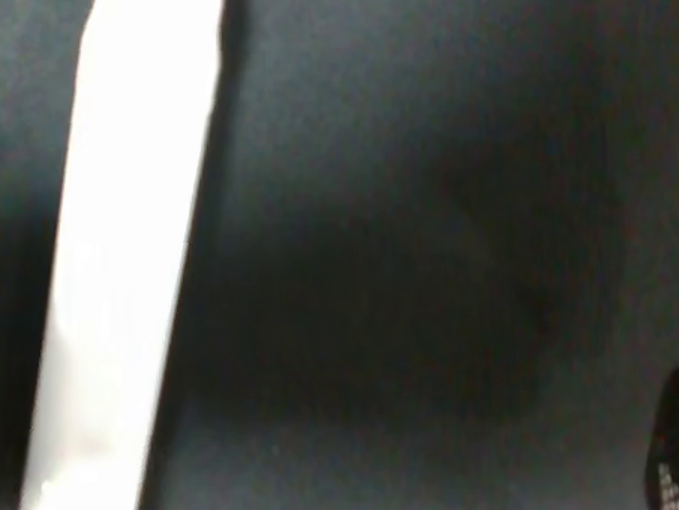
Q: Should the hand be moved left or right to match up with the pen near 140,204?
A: Left.
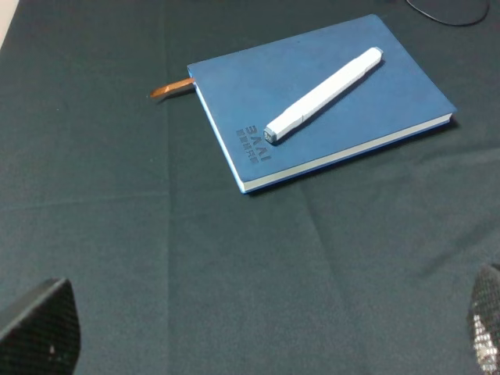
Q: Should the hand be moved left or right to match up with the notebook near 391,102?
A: Right.
